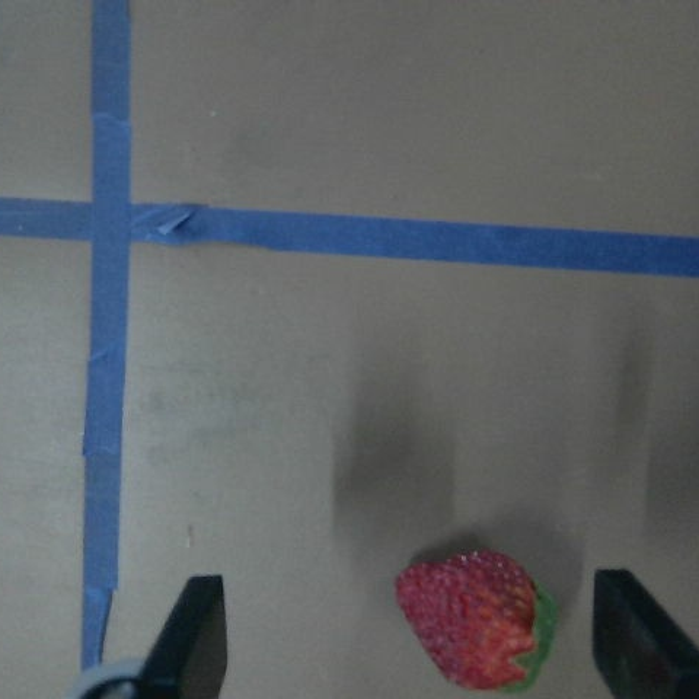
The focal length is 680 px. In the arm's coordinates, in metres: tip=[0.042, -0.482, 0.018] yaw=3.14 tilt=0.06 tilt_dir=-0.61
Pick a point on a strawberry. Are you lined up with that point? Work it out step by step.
Strawberry: at (484, 619)
Spot straight below the gripper: (404, 568)
Offset right in the picture ≈ 0.018 m
Offset up in the picture ≈ -0.005 m
Picture right, in the arm's axes = (cos(yaw), sin(yaw)) = (cos(3.14), sin(3.14)) = (-1.000, 0.002)
Picture up, in the arm's axes = (-sin(yaw), cos(yaw)) = (-0.002, -1.000)
Move = offset right · picture right + offset up · picture up = 0.018 · (-1.000, 0.002) + (-0.005) · (-0.002, -1.000) = (-0.018, 0.005) m
Target = tip + move = (0.042, -0.482) + (-0.018, 0.005) = (0.024, -0.477) m
Length of the move = √((-0.018)² + 0.005²) = 0.019 m
Lined up (within 0.02 m)? 0.019 < 0.02, so yes
